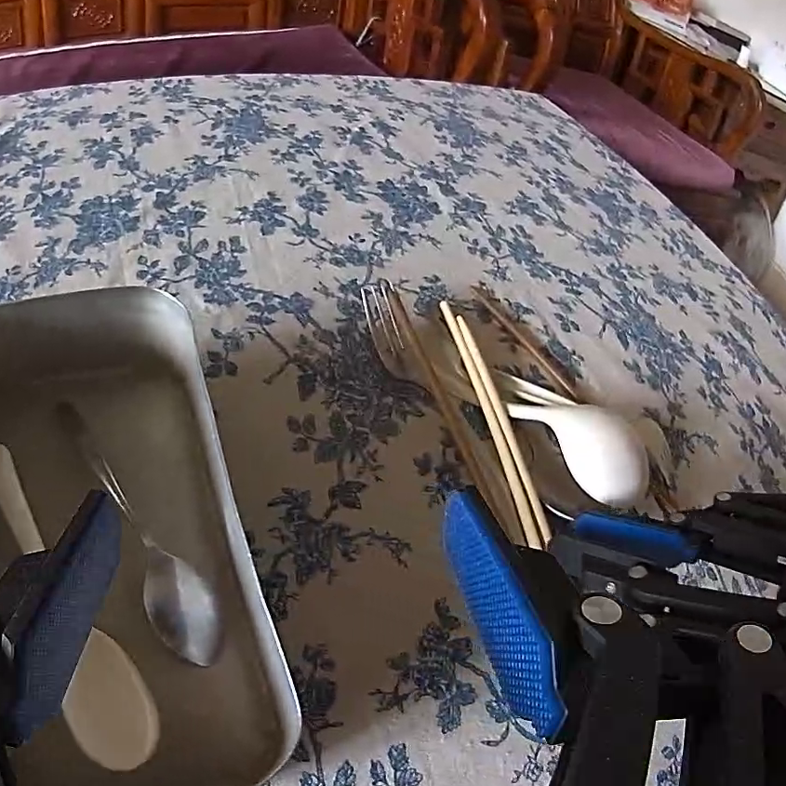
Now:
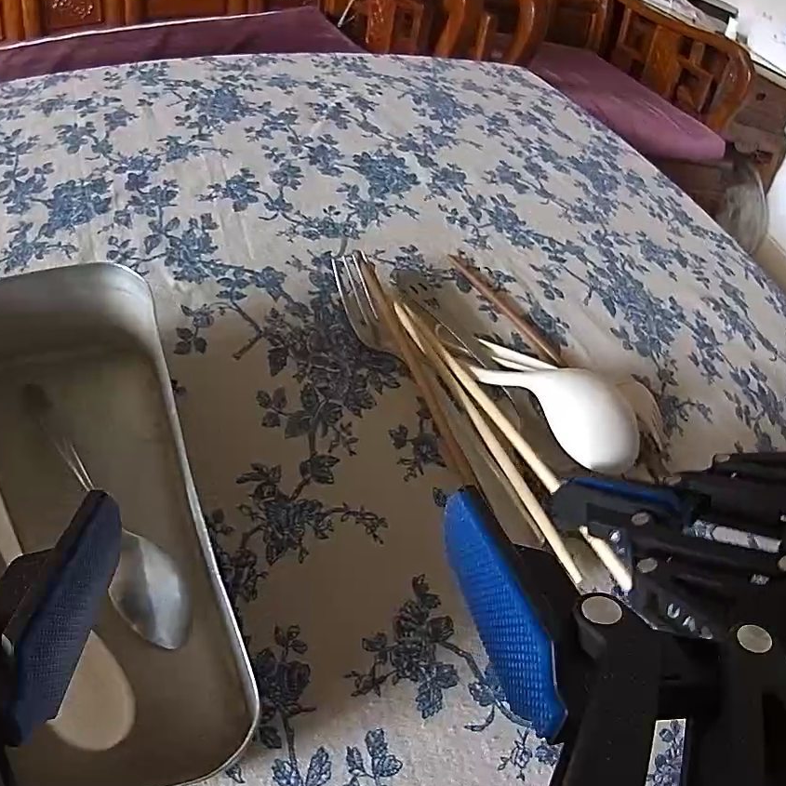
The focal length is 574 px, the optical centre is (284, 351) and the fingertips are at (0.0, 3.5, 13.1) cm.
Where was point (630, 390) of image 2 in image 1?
[641, 425]
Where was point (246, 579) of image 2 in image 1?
[277, 600]
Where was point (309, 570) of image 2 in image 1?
[337, 592]
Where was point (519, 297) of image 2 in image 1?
[537, 329]
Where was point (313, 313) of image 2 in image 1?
[341, 340]
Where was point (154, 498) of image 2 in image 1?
[188, 518]
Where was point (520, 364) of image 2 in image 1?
[538, 397]
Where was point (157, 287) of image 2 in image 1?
[189, 310]
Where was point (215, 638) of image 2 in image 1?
[247, 657]
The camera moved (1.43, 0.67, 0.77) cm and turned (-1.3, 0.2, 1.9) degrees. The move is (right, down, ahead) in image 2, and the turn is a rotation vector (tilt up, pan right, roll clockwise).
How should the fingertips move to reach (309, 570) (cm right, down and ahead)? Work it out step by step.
Same point in image 1: (337, 592)
Lens distortion: too large to triangulate
Estimated depth: about 21.5 cm
Right of the camera: about 1.0 cm
Down from the camera: about 8.7 cm
From the fingertips = (right, down, depth) - fingertips = (1.0, 8.7, 21.5) - (0.0, 3.5, 13.1) = (1.0, 5.2, 8.4) cm
Between the fingers? no
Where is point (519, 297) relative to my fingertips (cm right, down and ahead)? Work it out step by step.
Same point in image 1: (537, 329)
Lens distortion: too large to triangulate
Estimated depth: about 33.7 cm
Right of the camera: about 14.7 cm
Down from the camera: about -3.4 cm
From the fingertips = (right, down, depth) - fingertips = (14.7, -3.4, 33.7) - (0.0, 3.5, 13.1) = (14.7, -6.9, 20.6) cm
Between the fingers? no
